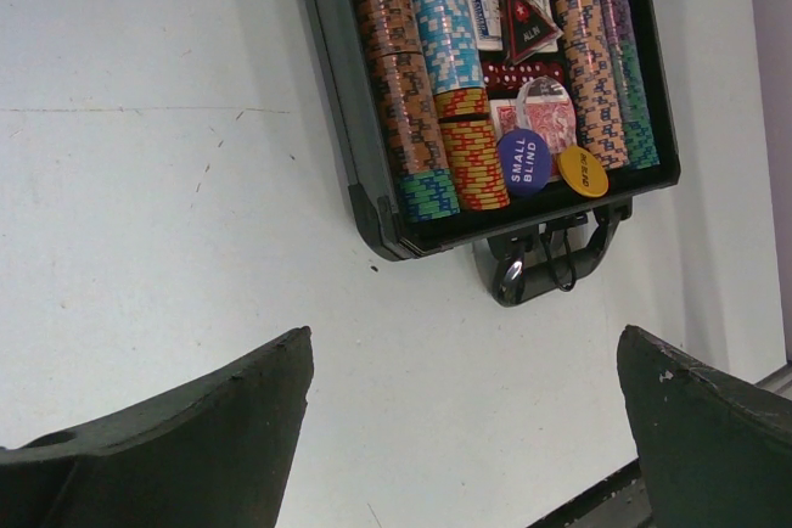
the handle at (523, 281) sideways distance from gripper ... Right by 42 mm.
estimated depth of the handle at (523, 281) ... 384 mm.
